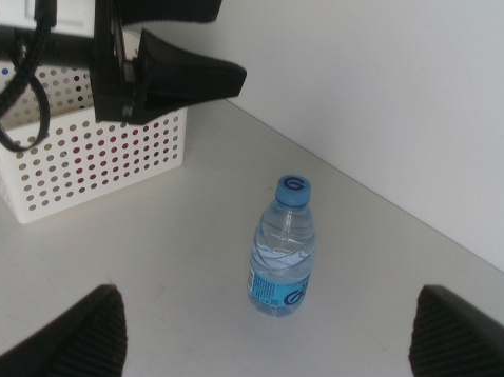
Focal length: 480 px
fingertips to the bottle (millimeters) = 339
